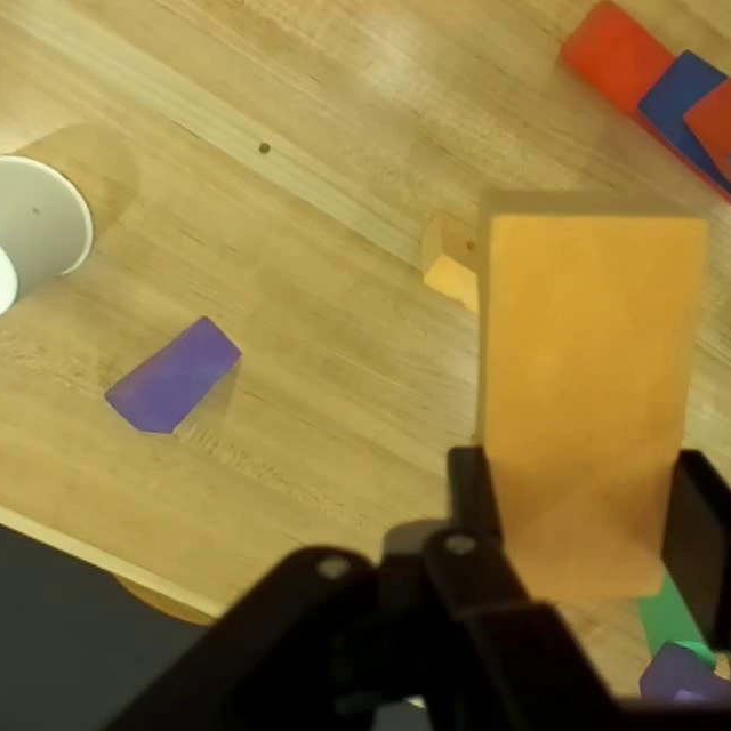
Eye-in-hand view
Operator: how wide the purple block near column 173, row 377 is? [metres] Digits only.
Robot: 0.044
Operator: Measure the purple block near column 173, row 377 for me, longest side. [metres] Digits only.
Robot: 0.090
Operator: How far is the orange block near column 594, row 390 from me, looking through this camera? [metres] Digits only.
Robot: 0.158
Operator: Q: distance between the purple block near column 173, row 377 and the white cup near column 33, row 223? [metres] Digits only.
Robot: 0.132
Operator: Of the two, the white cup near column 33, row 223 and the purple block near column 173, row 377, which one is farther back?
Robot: purple block
